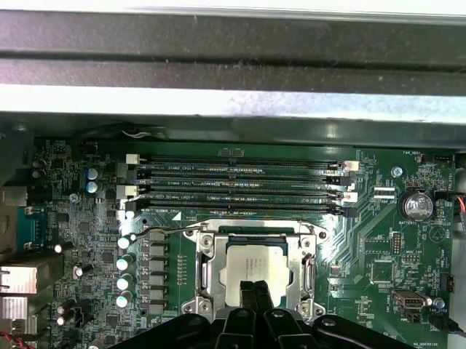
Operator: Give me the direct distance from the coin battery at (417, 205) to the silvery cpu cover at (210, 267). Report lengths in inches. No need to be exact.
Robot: That's roughly 6 inches.
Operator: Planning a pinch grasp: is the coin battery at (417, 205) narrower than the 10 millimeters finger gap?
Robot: No
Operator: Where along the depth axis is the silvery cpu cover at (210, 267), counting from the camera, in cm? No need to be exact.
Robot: Roughly 20 centimeters.
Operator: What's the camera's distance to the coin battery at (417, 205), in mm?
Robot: The camera is 200 millimeters from the coin battery at (417, 205).
